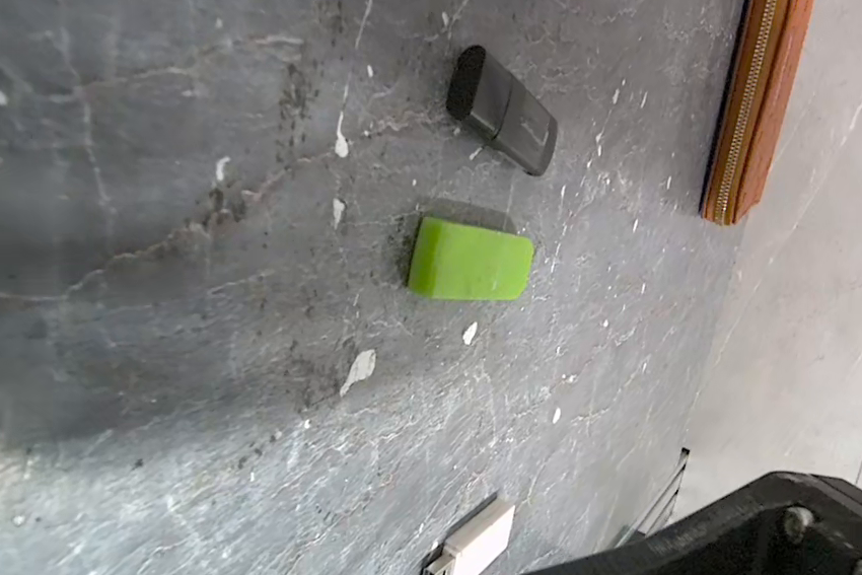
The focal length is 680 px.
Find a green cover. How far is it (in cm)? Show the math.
Position in the image: (470, 263)
Edge pixels: (464, 299), (479, 227)
Size in pixels = √((479 - 464)² + (299 - 227)²) = 74 px
True size ≈ 1.8 cm
Depth = focal length × true size / size in pixels = 680 × 1.8 / 74 = 16.5 cm
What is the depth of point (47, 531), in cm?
10.0
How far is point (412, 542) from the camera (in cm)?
20.9
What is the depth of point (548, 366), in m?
0.277
